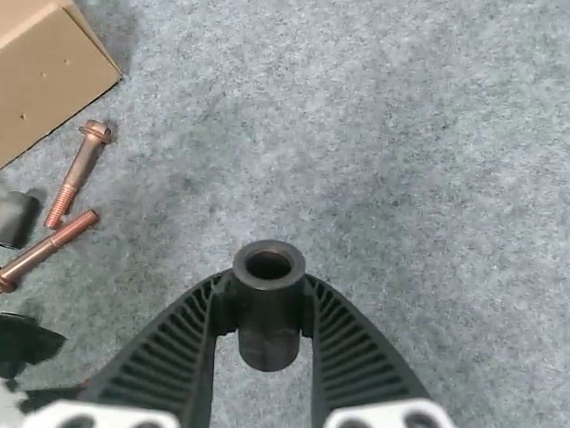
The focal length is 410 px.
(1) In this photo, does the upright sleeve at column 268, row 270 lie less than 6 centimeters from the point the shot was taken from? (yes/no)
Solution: no
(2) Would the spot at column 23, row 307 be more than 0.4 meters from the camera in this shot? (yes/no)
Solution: no
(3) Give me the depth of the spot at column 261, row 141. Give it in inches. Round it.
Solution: 10 inches
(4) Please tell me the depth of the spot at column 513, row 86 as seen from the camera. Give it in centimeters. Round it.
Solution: 25 centimeters
